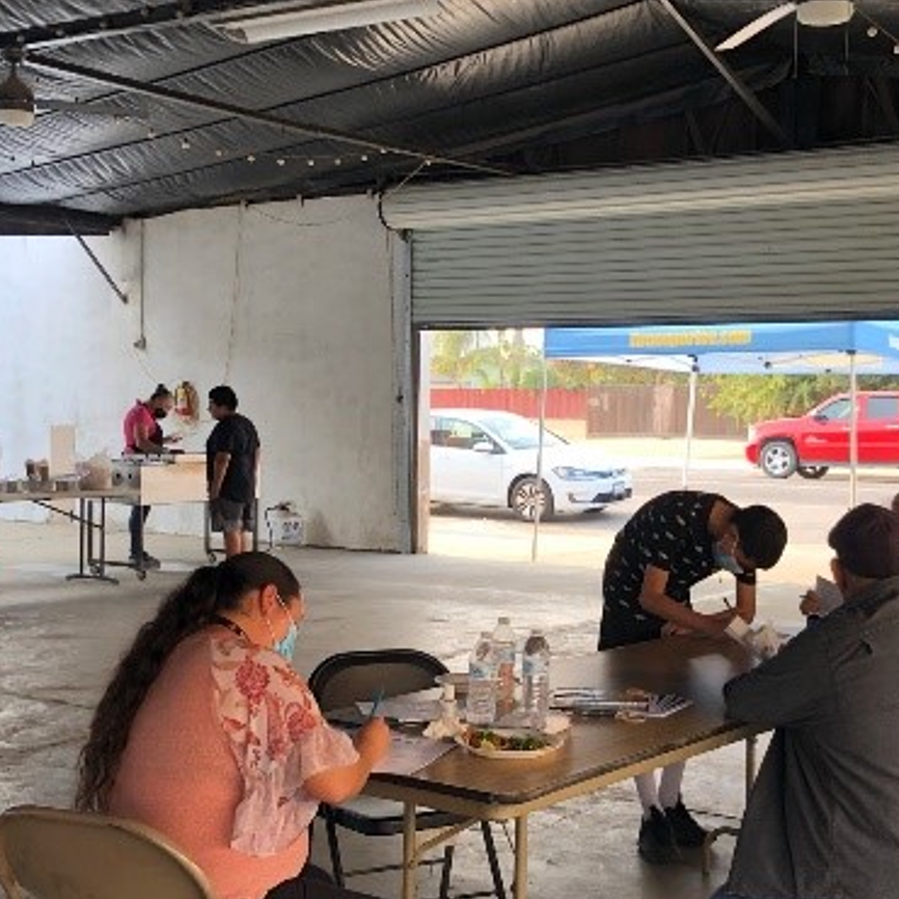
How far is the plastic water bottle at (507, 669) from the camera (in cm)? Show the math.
Edges: (503, 615), (506, 717)
Actual span ≈ 22.7 cm
Apparent span = √((506 − 503)² + (717 − 615)²) = 102 px
Focal length ≈ 1600 px
Distance from the camera = focal length × actual span ÷ apparent span = 1600 × 22.7 ÷ 102 = 356.1 cm
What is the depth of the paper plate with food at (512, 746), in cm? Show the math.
Edges: (458, 742), (564, 744)
Actual span ≈ 21.6 cm
Apparent span = √((564 − 458)² + (744 − 742)²) = 106 px
Distance from the camera = focal length × actual span ÷ apparent span = 1600 × 21.6 ÷ 106 = 326.0 cm
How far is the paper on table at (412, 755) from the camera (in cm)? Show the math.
Edges: (372, 771), (453, 743)
Actual span ≈ 17.2 cm
Apparent span = √((453 − 372)² + (771 − 743)²) = 86 px
Distance from the camera = focal length × actual span ÷ apparent span = 1600 × 17.2 ÷ 86 = 320.0 cm
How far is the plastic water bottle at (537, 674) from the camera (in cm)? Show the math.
Edges: (536, 630), (536, 729)
Actual span ≈ 22.1 cm
Apparent span = 729 − 630 = 99 px
Distance from the camera = focal length × actual span ÷ apparent span = 1600 × 22.1 ÷ 99 = 357.2 cm
